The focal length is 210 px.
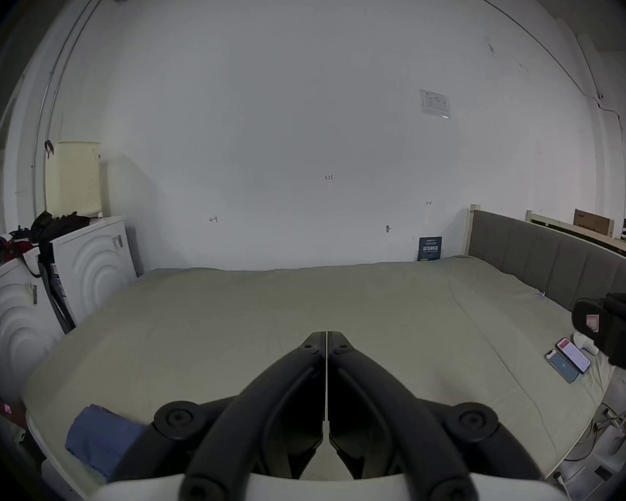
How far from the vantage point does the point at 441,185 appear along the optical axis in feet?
3.581

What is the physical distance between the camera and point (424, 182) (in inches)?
42.72

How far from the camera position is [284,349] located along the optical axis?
526mm

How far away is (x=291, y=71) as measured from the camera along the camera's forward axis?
0.861 metres

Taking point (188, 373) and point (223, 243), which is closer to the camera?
point (188, 373)

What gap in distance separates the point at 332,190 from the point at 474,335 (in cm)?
92.8

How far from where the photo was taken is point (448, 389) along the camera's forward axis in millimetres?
342

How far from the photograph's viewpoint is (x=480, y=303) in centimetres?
62.7

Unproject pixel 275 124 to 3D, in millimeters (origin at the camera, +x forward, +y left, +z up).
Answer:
(960, 205, 654)

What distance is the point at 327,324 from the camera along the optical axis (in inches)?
24.93

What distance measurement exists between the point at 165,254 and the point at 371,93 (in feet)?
5.153

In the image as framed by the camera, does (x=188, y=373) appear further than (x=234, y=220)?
No

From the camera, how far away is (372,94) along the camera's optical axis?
3.016 ft

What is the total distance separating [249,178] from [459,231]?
136.8 cm

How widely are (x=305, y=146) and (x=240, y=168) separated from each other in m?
0.365

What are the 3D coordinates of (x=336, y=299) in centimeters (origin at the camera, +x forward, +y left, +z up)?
(78.6, -8.9, -18.7)

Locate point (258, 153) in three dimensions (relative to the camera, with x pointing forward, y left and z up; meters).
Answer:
(1.003, 0.295, 0.505)

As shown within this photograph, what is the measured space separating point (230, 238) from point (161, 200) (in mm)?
518

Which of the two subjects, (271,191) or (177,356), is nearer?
(177,356)

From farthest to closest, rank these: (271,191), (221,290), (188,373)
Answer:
(271,191) > (221,290) > (188,373)

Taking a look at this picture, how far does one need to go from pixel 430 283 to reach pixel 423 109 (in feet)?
3.323

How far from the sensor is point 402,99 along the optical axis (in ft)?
3.046

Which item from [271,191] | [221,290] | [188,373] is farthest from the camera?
[271,191]
